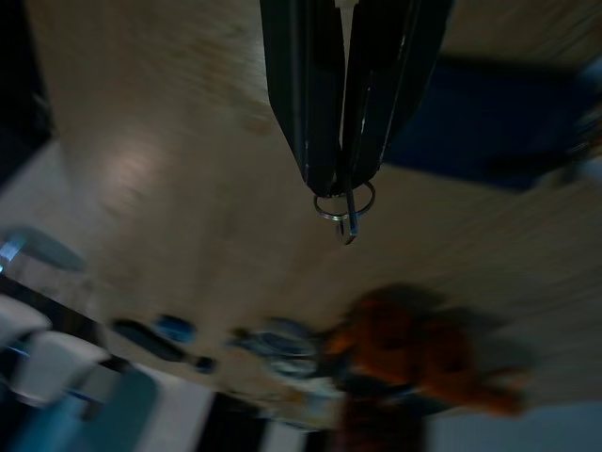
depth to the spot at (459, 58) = 19.4 cm.
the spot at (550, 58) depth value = 18.4 cm.
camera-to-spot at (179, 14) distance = 21.1 cm.
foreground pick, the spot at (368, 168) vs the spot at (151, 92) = The spot at (368, 168).
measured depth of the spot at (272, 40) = 6.5 cm.
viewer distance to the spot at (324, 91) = 6.9 cm.
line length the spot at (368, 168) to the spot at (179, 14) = 18.6 cm.
